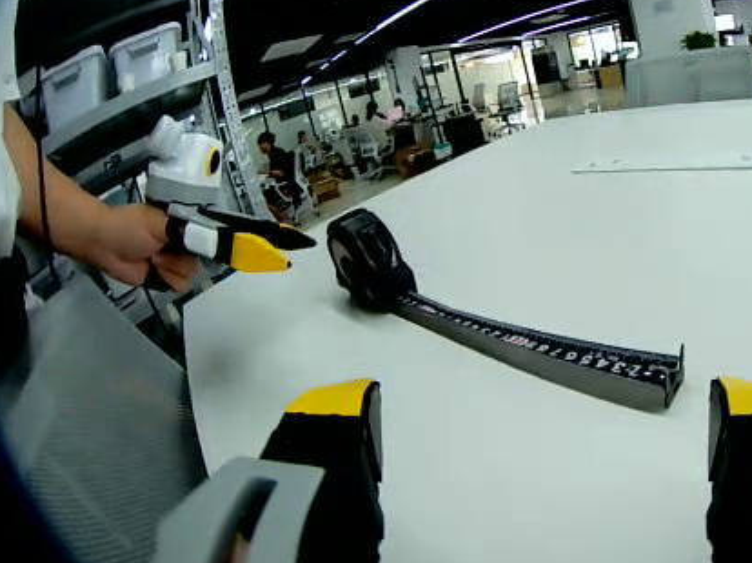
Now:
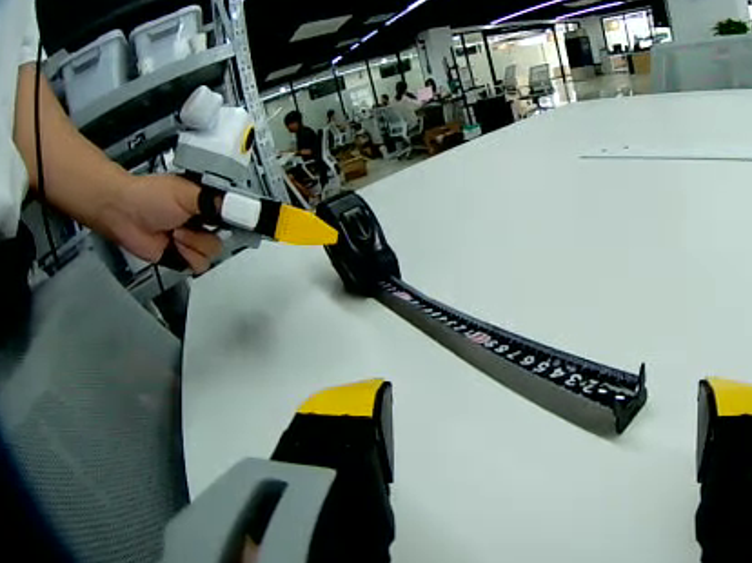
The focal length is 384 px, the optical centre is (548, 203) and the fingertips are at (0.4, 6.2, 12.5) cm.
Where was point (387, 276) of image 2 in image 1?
[406, 291]
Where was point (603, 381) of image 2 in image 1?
[646, 364]
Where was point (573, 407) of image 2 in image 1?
[620, 391]
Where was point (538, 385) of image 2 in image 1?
[584, 376]
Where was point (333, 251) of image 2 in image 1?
[346, 269]
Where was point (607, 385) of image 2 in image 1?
[651, 368]
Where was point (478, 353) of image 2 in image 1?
[519, 354]
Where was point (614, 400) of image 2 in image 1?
[661, 379]
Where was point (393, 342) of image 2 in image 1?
[417, 352]
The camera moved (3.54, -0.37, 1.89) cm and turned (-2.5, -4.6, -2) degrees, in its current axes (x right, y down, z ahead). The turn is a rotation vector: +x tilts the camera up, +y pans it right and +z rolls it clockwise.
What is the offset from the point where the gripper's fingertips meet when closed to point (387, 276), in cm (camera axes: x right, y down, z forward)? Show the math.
In image 1: (406, 291)
Lens distortion: small
Without the rotation = (406, 291) rotated by (2.5, 4.6, 2) degrees = (439, 267)
Shift in x = 439 - 387 = 52 px
Pixels from centre = 439 - 548 = -109 px
Depth = (focal length * move right - pixels from centre * move ahead) / shift = (384 * 3.54 - (-109) * 1.89) / 52 = (1359.36 - (-206.01)) / 52 = 1565.37 / 52 = 30.1 cm
Right of the camera: about -13.6 cm
Down from the camera: about 6.2 cm
From the fingertips = (right, down, depth) - fingertips = (-13.6, 6.2, 30.1) - (0.4, 6.2, 12.5) = (-14.0, 0.0, 17.6) cm
If I closed now, would that point be between the fingertips? no
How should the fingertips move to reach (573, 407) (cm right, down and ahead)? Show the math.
In image 1: (620, 391)
Lens distortion: too large to triangulate
Estimated depth: about 15.1 cm
Right of the camera: about 1.1 cm
Down from the camera: about 8.9 cm
From the fingertips = (right, down, depth) - fingertips = (1.1, 8.9, 15.1) - (0.4, 6.2, 12.5) = (0.7, 2.7, 2.6) cm
If I closed now, would that point be between the fingertips? no
